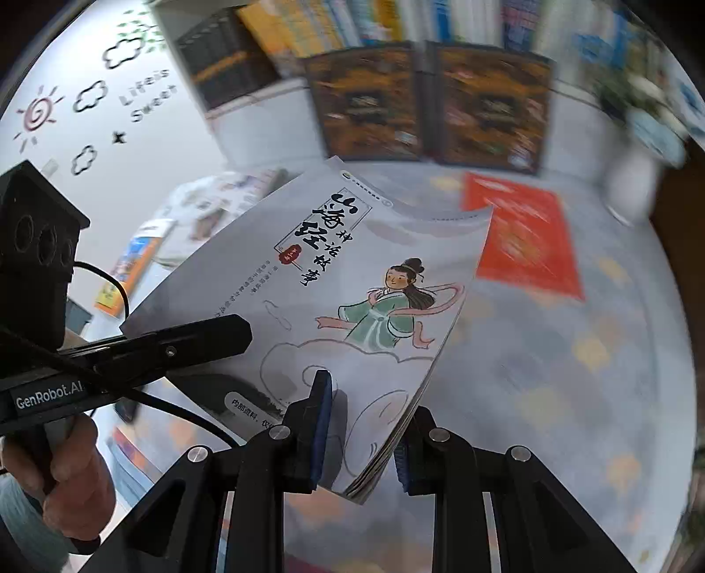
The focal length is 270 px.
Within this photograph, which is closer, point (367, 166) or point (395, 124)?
point (395, 124)

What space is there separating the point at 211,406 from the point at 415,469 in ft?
0.342

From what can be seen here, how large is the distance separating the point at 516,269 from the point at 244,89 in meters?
0.610

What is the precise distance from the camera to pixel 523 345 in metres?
0.238

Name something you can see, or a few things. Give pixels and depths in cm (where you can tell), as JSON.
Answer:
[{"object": "patterned tablecloth", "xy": [573, 375], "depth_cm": 20.7}, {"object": "red book", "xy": [528, 238], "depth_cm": 29.6}, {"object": "grey illustrated book", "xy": [352, 282]}]

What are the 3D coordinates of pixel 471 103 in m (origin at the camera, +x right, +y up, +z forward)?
(0.178, 0.320, 0.299)

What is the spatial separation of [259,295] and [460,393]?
195mm

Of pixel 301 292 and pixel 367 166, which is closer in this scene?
pixel 301 292

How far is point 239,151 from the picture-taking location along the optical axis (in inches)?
21.43

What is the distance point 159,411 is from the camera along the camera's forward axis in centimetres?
29.1

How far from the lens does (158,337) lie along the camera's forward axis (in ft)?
0.316

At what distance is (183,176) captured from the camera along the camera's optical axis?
1.133 metres

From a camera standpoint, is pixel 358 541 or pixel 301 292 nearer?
pixel 301 292

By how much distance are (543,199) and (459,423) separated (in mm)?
360

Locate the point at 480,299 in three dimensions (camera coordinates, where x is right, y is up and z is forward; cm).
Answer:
(13.6, 1.3, 27.5)

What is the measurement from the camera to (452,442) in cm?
7.1

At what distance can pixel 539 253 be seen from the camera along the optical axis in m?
0.281

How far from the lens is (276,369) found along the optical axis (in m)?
0.136
